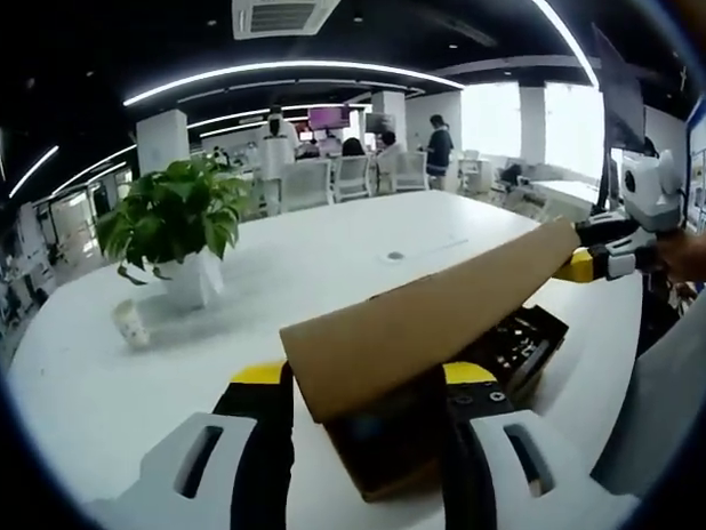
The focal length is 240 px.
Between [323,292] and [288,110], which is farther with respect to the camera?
[288,110]

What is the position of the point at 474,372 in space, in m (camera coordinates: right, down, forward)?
(0.050, 0.046, 0.085)

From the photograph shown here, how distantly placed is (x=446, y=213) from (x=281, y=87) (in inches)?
226.69

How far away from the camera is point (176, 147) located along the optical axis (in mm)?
3578

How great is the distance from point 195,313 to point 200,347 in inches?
4.50

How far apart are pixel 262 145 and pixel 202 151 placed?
179.28 inches

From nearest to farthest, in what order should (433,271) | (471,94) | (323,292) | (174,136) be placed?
(323,292), (433,271), (174,136), (471,94)

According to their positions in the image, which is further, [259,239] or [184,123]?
[184,123]

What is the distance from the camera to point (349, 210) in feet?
3.23

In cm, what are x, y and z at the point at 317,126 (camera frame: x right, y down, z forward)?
(-52.0, -195.1, 300.1)

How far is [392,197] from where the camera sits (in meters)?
1.15

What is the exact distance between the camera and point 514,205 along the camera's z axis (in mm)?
3519

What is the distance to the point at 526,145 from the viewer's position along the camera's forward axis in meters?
3.69

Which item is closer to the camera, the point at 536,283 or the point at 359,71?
the point at 536,283

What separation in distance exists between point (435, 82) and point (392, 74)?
4.132 feet

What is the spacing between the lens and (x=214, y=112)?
4.61 m

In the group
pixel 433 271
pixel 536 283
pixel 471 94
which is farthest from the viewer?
pixel 471 94

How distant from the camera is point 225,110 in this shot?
472.7 centimetres

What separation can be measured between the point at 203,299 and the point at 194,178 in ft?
0.82

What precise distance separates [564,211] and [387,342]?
2.58 m

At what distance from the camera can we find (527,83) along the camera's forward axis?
298.1 cm

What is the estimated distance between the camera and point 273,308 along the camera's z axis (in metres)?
0.44

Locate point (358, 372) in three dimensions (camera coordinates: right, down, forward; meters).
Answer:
(0.002, 0.043, 0.090)
